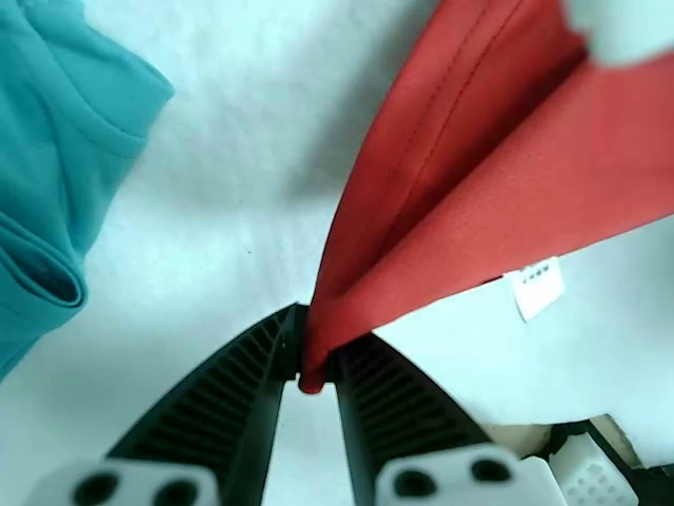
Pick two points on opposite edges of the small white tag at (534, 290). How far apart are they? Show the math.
Actual size ≈ 2.0 cm
Edge pixels: (514, 299), (562, 278)
Apparent size = √((562 - 514)² + (299 - 278)²) = 52 px
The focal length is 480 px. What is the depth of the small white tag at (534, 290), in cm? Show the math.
Depth = focal length · actual size / apparent size = 480 · 2.0 / 52 = 18.5 cm
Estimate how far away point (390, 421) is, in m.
0.091
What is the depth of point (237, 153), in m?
0.154
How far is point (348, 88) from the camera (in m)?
0.146
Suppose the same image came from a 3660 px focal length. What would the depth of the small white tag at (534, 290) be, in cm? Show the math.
Depth = focal length · actual size / apparent size = 3660 · 2.0 / 52 = 140.8 cm
